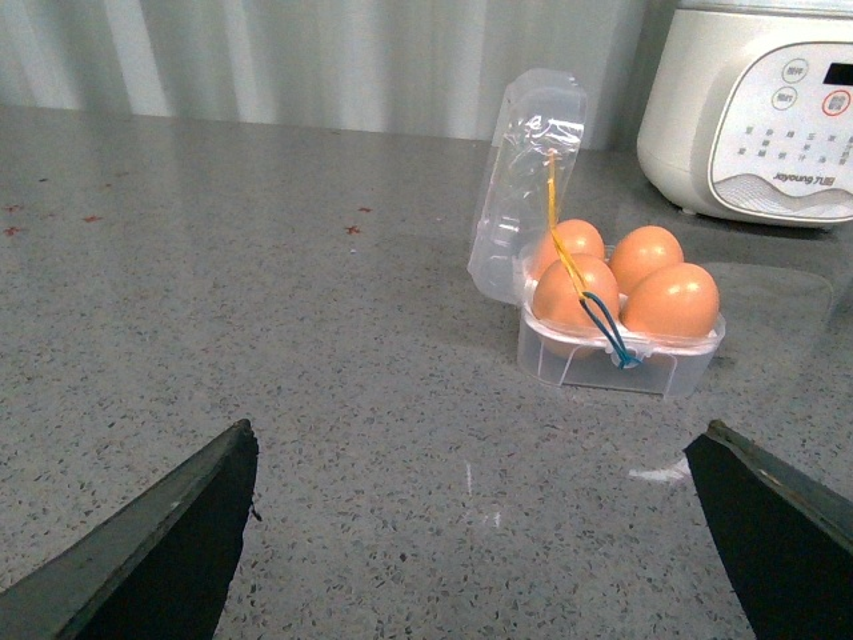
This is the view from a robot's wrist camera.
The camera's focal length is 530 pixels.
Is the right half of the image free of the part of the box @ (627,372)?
no
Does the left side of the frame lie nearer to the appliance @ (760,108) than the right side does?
no
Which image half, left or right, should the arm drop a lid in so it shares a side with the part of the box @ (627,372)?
right
